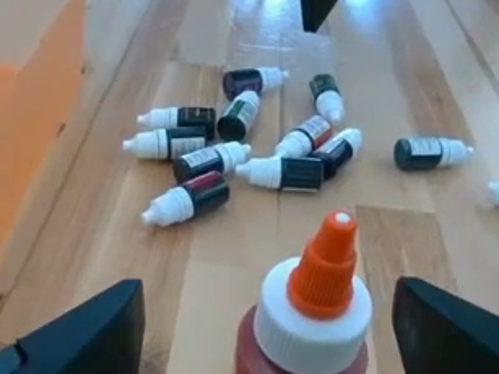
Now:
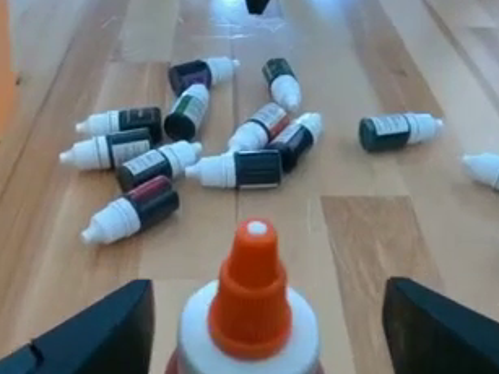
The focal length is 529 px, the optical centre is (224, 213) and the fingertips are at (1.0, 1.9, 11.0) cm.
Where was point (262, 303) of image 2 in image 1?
[336, 275]
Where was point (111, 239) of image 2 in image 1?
[167, 223]
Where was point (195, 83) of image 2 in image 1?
[248, 90]
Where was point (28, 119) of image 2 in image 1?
[91, 106]
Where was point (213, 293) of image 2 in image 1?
[295, 264]
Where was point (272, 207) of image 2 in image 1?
[310, 210]
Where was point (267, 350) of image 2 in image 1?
[332, 313]
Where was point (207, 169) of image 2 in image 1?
[256, 170]
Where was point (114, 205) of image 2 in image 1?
[173, 192]
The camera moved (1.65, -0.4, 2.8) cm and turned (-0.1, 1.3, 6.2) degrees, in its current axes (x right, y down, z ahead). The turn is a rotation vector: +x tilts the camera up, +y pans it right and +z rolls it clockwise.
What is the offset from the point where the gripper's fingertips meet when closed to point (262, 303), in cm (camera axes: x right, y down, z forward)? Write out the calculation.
Same point in image 1: (336, 275)
Lens distortion: small
Corrected for the turn = (336, 275) rotated by (0.1, -1.3, -6.2) degrees = (329, 262)
Disparity in x = 329 - 262 = 67 px
Pixels from centre = 329 - 224 = 105 px
Depth = (focal length * move right - pixels from centre * move ahead) / disparity = (529 * 1.65 - 105 * 2.8) / 67 = (872.85 - 294) / 67 = 578.85 / 67 = 8.6 cm
Right of the camera = (x - centre x) * depth / focal length = (262 - 224) * 8.6 / 529 = 0.6 cm
Down from the camera = (y - centre y) * depth / focal length = (303 - 213) * 8.6 / 529 = 1.5 cm
Offset = (right, down, depth) - fingertips = (0.6, 1.5, 8.6) - (1.0, 1.9, 11.0) = (-0.4, -0.4, -2.4) cm
Between the fingers? maybe
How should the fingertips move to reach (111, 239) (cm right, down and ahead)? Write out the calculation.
Same point in image 1: (167, 223)
Lens distortion: small
Corrected for the turn = (167, 223) rotated by (0.1, -1.3, -6.2) degrees = (156, 229)
Disparity in x = 156 - 111 = 45 px
Pixels from centre = 156 - 224 = -68 px
Depth = (focal length * move right - pixels from centre * move ahead) / disparity = (529 * 1.65 - (-68) * 2.8) / 45 = (872.85 - (-190.4)) / 45 = 1063.25 / 45 = 23.6 cm
Right of the camera = (x - centre x) * depth / focal length = (111 - 224) * 23.6 / 529 = -5.0 cm
Down from the camera = (y - centre y) * depth / focal length = (239 - 213) * 23.6 / 529 = 1.2 cm
Offset = (right, down, depth) - fingertips = (-5.0, 1.2, 23.6) - (1.0, 1.9, 11.0) = (-6.0, -0.7, 12.6) cm
Between the fingers? no
